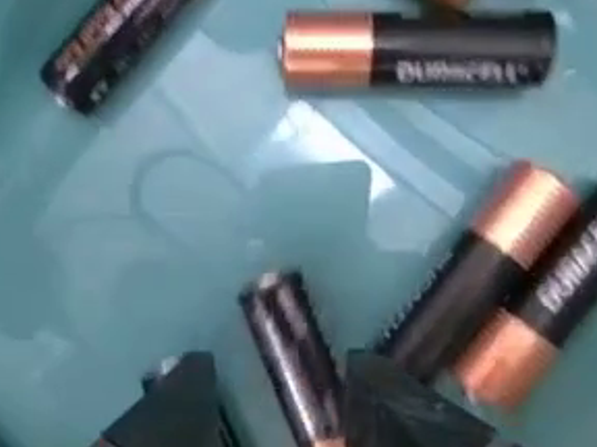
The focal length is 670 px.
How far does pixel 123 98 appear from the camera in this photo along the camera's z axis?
0.461 ft

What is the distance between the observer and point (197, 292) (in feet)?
0.462

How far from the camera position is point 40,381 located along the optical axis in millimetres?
142

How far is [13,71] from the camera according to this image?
134mm

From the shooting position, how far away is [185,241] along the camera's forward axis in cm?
14.1

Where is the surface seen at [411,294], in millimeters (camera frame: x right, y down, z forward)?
(22, 15, 139)

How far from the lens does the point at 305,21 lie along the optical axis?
0.424ft

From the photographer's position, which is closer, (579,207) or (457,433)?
(457,433)

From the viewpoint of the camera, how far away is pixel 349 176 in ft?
0.459

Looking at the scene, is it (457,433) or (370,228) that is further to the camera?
(370,228)

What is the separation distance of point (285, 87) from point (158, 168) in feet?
0.102

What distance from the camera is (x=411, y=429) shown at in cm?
7.7

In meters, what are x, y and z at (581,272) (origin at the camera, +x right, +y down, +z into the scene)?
(0.050, 0.009, 0.127)

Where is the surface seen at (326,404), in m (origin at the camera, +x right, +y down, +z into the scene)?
(0.005, 0.035, 0.130)

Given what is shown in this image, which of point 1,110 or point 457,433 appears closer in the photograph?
point 457,433

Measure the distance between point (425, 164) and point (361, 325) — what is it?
3.5 centimetres

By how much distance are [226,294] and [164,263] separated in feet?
0.049

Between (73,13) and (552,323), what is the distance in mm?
111

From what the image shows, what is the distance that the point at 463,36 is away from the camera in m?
0.128

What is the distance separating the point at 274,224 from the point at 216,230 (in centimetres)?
1.2
